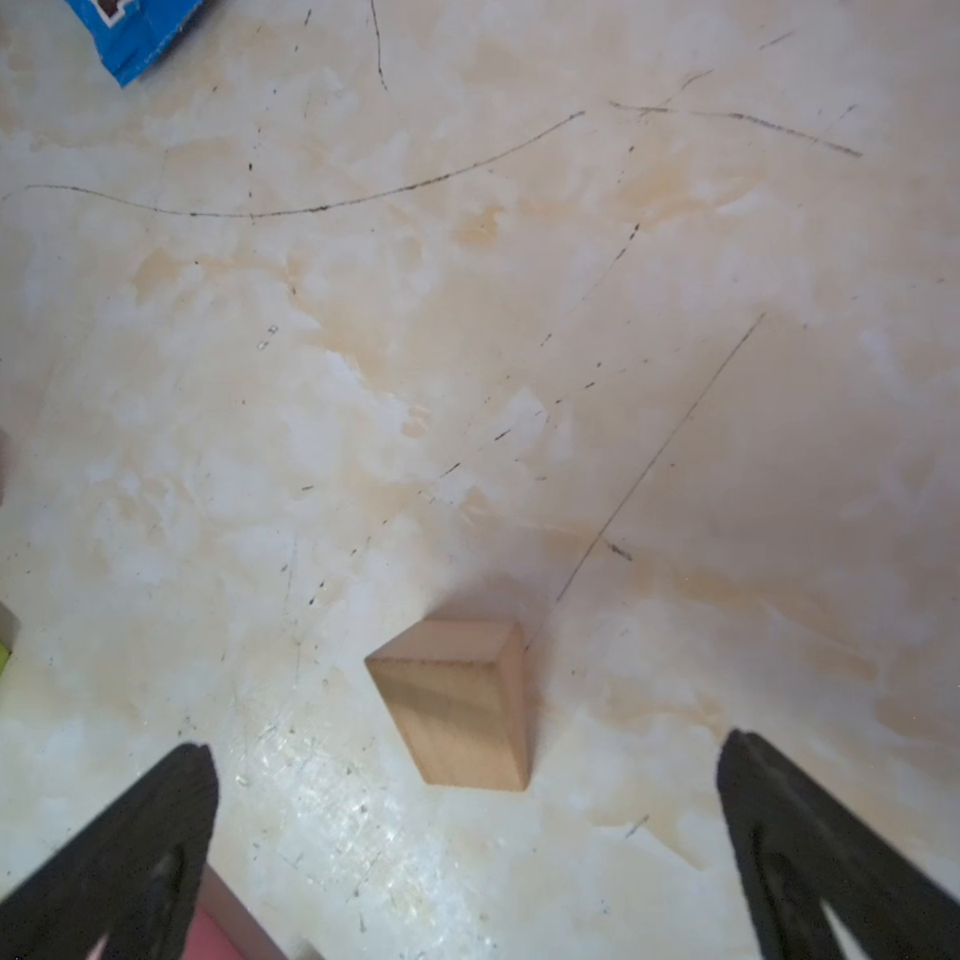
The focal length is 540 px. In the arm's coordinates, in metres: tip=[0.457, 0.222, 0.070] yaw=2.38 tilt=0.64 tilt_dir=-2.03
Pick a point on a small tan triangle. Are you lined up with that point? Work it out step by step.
Small tan triangle: at (454, 708)
Spot straight below the gripper: (495, 715)
Gap right in the image: about -0.009 m
Gap up in the image: about 0.001 m
Image right, in the arm's axes = (cos(yaw), sin(yaw)) = (cos(2.38), sin(2.38)) = (-0.724, 0.690)
Image up, in the arm's axes = (-sin(yaw), cos(yaw)) = (-0.690, -0.724)
Move = gap right * image right + gap up * image up = -0.009 * (-0.724, 0.690) + 0.001 * (-0.690, -0.724) = (0.006, -0.007) m
Target = tip + move = (0.457, 0.222) + (0.006, -0.007) = (0.463, 0.215) m
Distance to move = sqrt(0.006^2 + (-0.007)^2) = 0.009 m
Lined up (within 0.02 m)? 0.009 < 0.02, so yes
